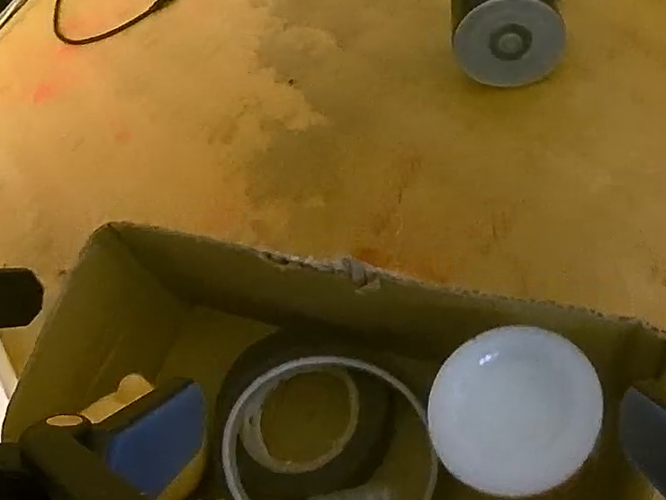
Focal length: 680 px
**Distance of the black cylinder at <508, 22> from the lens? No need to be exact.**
32 centimeters.

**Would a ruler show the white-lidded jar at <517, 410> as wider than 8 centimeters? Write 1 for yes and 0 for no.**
0

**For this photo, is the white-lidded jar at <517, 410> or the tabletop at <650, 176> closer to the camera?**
The white-lidded jar.

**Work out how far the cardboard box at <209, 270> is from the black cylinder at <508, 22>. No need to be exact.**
18 centimeters.

